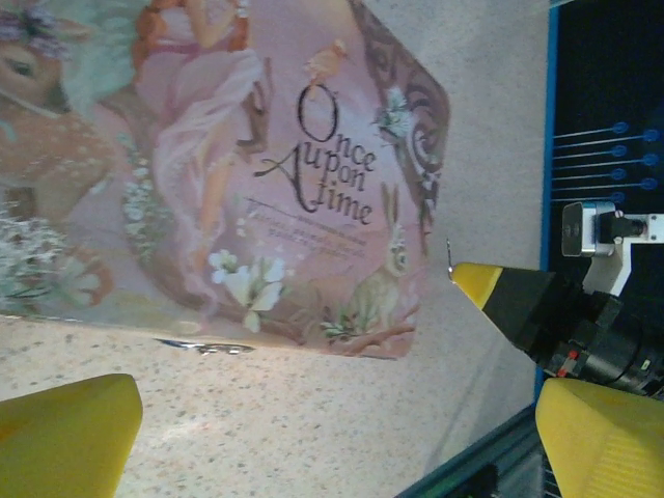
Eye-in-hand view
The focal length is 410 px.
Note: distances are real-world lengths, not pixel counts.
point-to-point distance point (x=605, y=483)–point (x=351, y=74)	7.4 in
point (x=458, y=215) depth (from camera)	17.9 in
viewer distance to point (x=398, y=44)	9.0 in
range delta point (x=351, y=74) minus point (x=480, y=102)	-11.2 in
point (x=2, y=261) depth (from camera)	4.2 in
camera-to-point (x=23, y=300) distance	4.4 in
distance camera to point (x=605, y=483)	2.8 in
